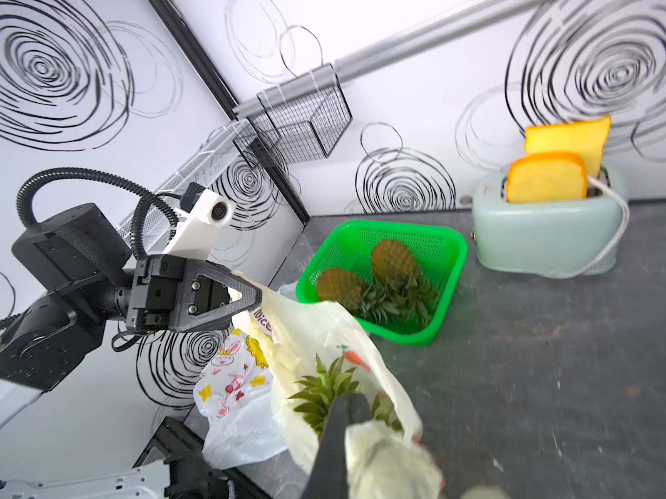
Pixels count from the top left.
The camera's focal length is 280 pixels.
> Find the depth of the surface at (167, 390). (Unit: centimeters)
About 77.3 centimeters.
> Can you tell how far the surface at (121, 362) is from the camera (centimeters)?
About 69.4 centimeters.
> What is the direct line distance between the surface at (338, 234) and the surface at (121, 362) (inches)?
About 23.6 inches.
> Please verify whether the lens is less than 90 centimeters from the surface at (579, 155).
Yes.
